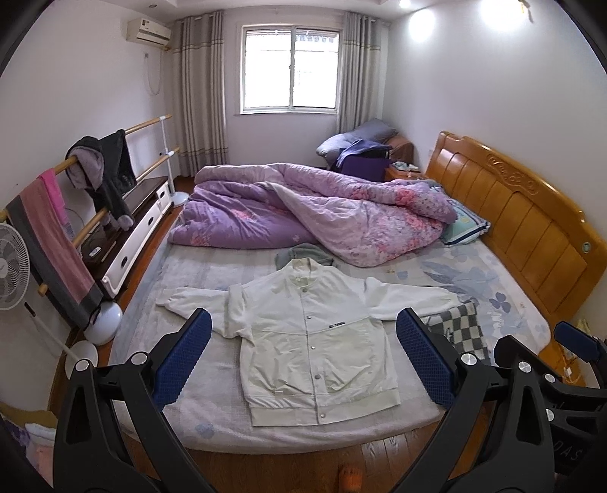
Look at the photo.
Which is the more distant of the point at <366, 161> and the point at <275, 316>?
The point at <366, 161>

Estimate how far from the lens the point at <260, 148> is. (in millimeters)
3138 mm

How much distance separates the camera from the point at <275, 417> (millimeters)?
532 mm

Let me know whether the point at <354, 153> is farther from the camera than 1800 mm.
Yep

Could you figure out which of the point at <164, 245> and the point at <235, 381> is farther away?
The point at <164, 245>

